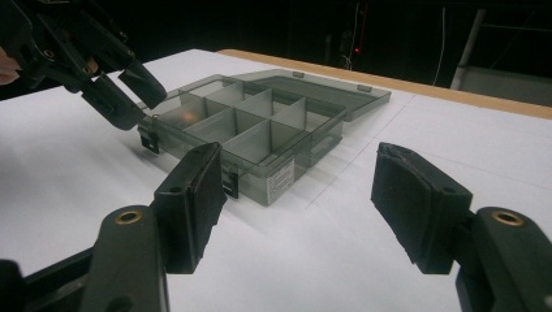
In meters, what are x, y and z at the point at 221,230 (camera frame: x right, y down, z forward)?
(-0.039, 0.056, 0.210)

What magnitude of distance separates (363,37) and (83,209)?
177.4 centimetres

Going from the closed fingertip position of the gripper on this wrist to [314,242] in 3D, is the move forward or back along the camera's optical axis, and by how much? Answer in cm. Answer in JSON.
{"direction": "forward", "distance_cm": 8.7}

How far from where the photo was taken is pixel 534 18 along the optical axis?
123.9 centimetres

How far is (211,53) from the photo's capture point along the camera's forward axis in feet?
2.087

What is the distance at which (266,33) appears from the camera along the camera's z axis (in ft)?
4.640

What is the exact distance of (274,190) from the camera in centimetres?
22.5

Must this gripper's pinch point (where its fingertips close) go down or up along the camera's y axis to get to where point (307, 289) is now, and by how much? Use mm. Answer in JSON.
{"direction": "down", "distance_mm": 74}

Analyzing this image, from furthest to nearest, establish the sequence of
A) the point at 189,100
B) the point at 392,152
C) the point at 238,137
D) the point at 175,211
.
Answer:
1. the point at 189,100
2. the point at 238,137
3. the point at 392,152
4. the point at 175,211

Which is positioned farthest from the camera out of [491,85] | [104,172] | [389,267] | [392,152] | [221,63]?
[491,85]

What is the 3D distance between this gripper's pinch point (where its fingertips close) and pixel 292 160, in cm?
11.7

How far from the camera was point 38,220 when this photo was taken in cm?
22.4

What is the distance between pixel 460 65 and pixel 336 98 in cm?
137.1

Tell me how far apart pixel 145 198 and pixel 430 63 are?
166.1 centimetres

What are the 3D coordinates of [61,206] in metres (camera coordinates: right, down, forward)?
(-0.180, 0.042, 0.236)

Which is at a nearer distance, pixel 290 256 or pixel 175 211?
pixel 175 211

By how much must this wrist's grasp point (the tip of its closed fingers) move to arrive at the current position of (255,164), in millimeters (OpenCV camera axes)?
(-23, 0, 96)

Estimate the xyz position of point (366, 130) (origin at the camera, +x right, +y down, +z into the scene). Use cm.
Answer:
(10.6, -2.9, 32.8)

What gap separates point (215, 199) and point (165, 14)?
1105 millimetres

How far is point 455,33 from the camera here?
1.381 meters

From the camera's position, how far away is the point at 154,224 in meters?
0.065

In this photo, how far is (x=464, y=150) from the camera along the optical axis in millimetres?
288

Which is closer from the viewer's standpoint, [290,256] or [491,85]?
[290,256]

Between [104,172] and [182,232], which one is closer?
[182,232]

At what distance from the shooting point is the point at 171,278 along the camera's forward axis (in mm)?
178

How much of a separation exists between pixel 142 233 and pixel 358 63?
189.6 centimetres

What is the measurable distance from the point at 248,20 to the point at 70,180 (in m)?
1.218
